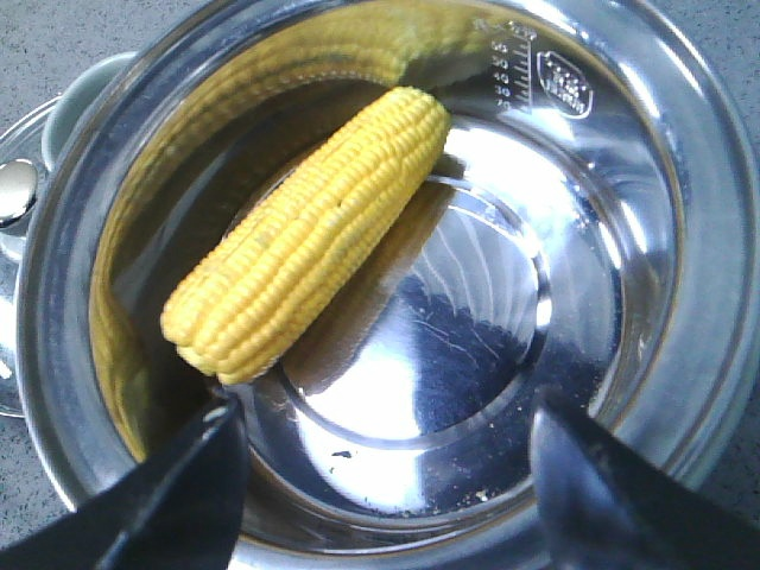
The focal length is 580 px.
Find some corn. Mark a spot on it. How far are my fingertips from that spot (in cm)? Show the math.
Where the fingertips would meet: at (387, 430), depth ~ 11.7 cm
Corn: at (249, 299), depth ~ 22.9 cm
Ahead = object depth - fingertip depth = 22.9 - 11.7 = 11.2 cm
Right of the fingertips ~ -5.4 cm
Down from the fingertips ~ -2.1 cm
Distance = sqrt(ahead**2 + right**2 + down**2) = sqrt(11.2**2 + (-5.4)**2 + (-2.1)**2) = 12.6 cm
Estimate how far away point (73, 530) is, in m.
0.071
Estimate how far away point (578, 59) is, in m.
0.205
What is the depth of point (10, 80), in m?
0.472
